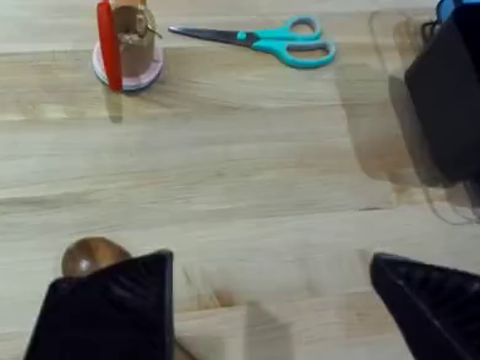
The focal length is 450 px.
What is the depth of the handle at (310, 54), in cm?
56.1
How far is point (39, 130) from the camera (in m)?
0.49
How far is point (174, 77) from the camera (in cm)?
53.6
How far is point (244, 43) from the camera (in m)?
0.56
